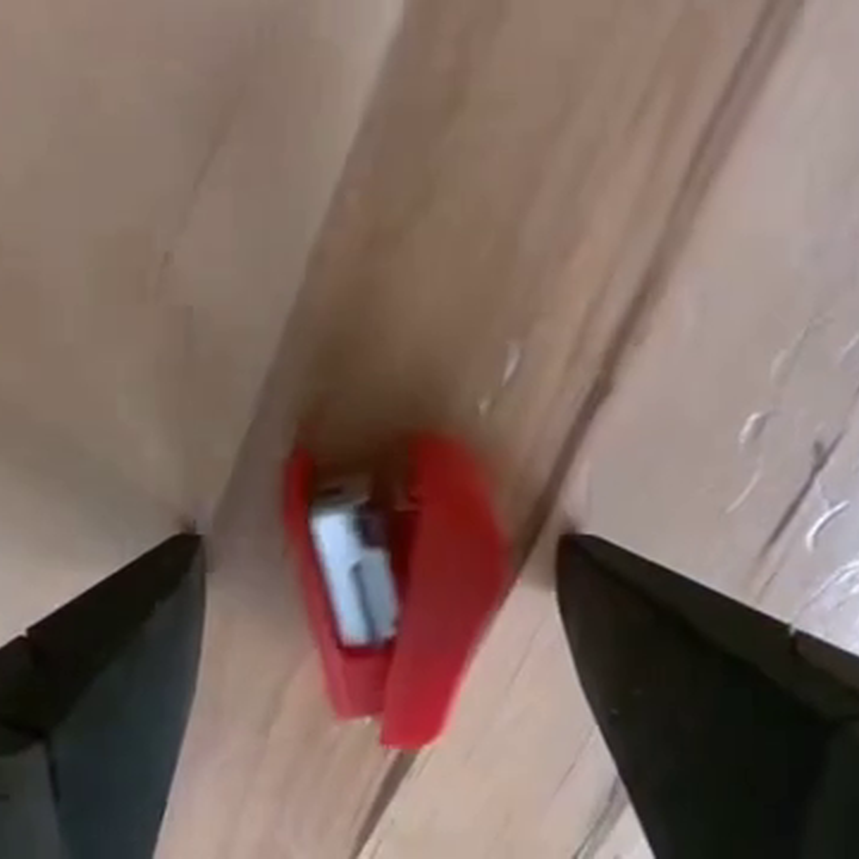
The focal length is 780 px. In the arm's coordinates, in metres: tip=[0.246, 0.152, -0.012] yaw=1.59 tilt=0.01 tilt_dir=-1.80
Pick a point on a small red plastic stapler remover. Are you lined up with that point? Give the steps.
Small red plastic stapler remover: at (399, 547)
Where the gripper would land: (394, 562)
Offset right in the image ~ 0.000 m
Offset up in the image ~ 0.007 m
Image right, in the arm's axes = (cos(yaw), sin(yaw)) = (cos(1.59), sin(1.59)) = (-0.019, 1.000)
Image up, in the arm's axes = (-sin(yaw), cos(yaw)) = (-1.000, -0.019)
Move = offset right * image right + offset up * image up = 0.000 * (-0.019, 1.000) + 0.007 * (-1.000, -0.019) = (-0.007, 0.000) m
Target = tip + move = (0.246, 0.152) + (-0.007, 0.000) = (0.239, 0.152) m
Distance to move = sqrt((-0.007)**2 + 0.000**2) = 0.007 m
Lined up (within 0.02 m)? 0.007 < 0.02, so yes
